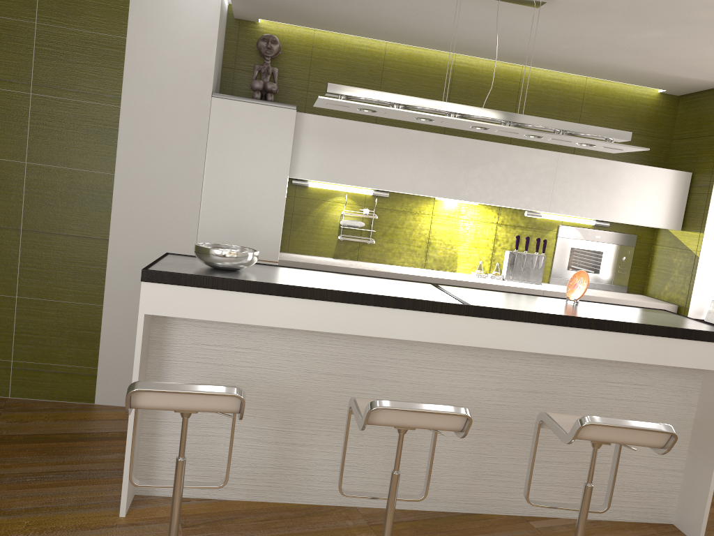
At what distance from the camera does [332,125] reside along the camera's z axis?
4146mm

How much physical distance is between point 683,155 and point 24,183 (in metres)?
4.63

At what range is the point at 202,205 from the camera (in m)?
3.97

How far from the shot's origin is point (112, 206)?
3.89m

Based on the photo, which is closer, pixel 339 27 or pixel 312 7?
pixel 312 7

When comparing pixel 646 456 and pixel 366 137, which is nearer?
pixel 646 456

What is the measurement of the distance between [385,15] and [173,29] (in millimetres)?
1300

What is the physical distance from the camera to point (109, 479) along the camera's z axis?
3111 millimetres

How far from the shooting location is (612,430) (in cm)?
240

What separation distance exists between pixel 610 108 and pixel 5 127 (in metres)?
4.21

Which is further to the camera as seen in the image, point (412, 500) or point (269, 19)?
point (269, 19)

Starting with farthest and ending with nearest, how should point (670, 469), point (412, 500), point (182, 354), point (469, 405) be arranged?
point (670, 469), point (469, 405), point (182, 354), point (412, 500)

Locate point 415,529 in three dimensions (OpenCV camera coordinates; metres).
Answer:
(0.28, 1.28, 3.02)

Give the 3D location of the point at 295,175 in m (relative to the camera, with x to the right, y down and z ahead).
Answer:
(-0.41, -0.62, 4.16)

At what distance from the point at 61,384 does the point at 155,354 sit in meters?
1.47

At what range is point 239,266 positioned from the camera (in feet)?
9.64

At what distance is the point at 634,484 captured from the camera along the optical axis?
3.38 m

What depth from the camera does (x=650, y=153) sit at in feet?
15.9

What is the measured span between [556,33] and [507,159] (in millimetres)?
934

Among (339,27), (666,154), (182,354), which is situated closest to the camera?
(182,354)

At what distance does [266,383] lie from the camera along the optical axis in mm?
3012

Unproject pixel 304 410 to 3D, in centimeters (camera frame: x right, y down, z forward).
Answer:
(-26, 70, 306)

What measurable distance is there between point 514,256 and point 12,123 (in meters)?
3.48
